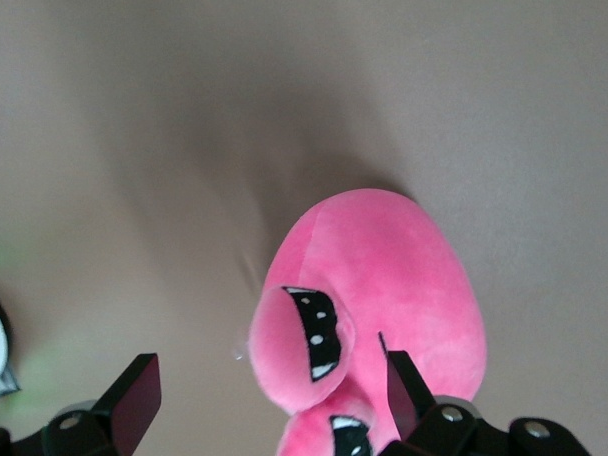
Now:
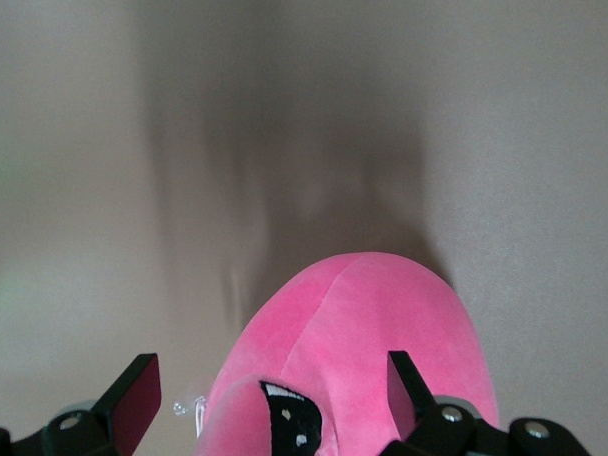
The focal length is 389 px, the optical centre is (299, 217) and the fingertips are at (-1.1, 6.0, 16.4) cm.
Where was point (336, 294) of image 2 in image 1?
[322, 223]
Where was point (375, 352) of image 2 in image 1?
[361, 249]
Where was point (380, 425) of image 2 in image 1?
[376, 297]
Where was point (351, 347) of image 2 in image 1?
[341, 252]
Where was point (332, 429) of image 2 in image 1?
[343, 308]
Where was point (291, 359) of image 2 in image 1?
[301, 275]
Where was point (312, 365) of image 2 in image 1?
[317, 274]
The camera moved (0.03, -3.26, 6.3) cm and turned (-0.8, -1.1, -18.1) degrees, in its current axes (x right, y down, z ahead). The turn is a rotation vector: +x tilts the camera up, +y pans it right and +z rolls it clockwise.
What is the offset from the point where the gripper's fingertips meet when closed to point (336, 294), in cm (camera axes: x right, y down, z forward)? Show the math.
Match in image 1: (322, 223)
Lens distortion: small
With the camera's turn undone = (322, 223) rotated by (0.8, 1.1, 18.1) degrees = (327, 226)
Parallax in y = 226 - 294 = -68 px
Pixels from centre = 226 - 217 = 9 px
Depth = (focal length * move down - pixels from centre * move ahead) / parallax = (389 * (-3.26) - 9 * 6.3) / (-68) = (-1268.14 - 56.7) / (-68) = -1324.84 / (-68) = 19.5 cm
Right of the camera = (x - centre x) * depth / focal length = (336 - 299) * 19.5 / 389 = 1.9 cm
Down from the camera = (y - centre y) * depth / focal length = (294 - 217) * 19.5 / 389 = 3.9 cm
Offset = (right, down, depth) - fingertips = (1.9, 3.9, 19.5) - (-1.1, 6.0, 16.4) = (3.0, -2.1, 3.1) cm
Between the fingers? no
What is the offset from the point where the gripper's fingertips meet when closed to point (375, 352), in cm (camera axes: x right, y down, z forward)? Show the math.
Match in image 1: (361, 249)
Lens distortion: small
With the camera's turn undone = (361, 249) rotated by (0.8, 1.1, 18.1) degrees = (356, 263)
Parallax in y = 263 - 352 = -89 px
Pixels from centre = 263 - 217 = 46 px
Depth = (focal length * move down - pixels from centre * move ahead) / parallax = (389 * (-3.26) - 46 * 6.3) / (-89) = (-1268.14 - 289.8) / (-89) = -1557.94 / (-89) = 17.5 cm
Right of the camera = (x - centre x) * depth / focal length = (375 - 299) * 17.5 / 389 = 3.4 cm
Down from the camera = (y - centre y) * depth / focal length = (352 - 217) * 17.5 / 389 = 6.1 cm
Offset = (right, down, depth) - fingertips = (3.4, 6.1, 17.5) - (-1.1, 6.0, 16.4) = (4.5, 0.1, 1.1) cm
Between the fingers? maybe
